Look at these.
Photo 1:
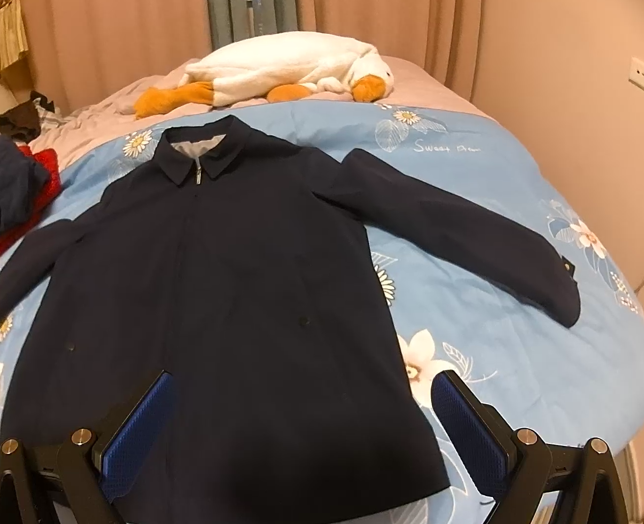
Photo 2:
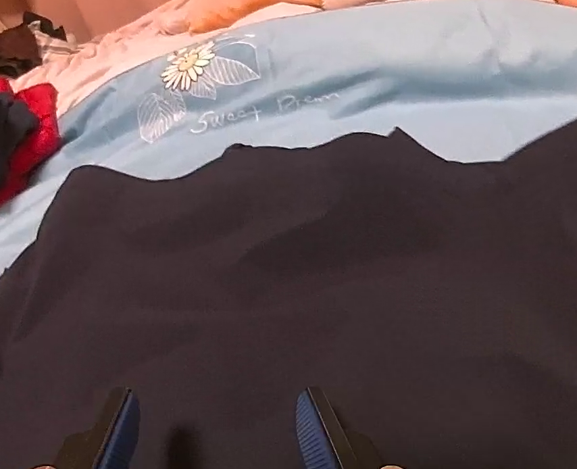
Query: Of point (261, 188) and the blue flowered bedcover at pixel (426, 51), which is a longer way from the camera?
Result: blue flowered bedcover at pixel (426, 51)
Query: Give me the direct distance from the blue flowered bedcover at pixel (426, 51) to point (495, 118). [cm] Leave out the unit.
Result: 9.2
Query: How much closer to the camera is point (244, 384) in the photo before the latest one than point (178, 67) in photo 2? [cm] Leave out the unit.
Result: 20.6
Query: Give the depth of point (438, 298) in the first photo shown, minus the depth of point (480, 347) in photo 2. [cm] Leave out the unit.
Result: 17.5
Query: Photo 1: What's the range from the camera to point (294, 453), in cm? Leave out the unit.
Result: 20.3
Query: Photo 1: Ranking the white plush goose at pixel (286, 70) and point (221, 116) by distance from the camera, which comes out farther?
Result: white plush goose at pixel (286, 70)
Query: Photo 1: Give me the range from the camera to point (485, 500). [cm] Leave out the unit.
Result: 17.0
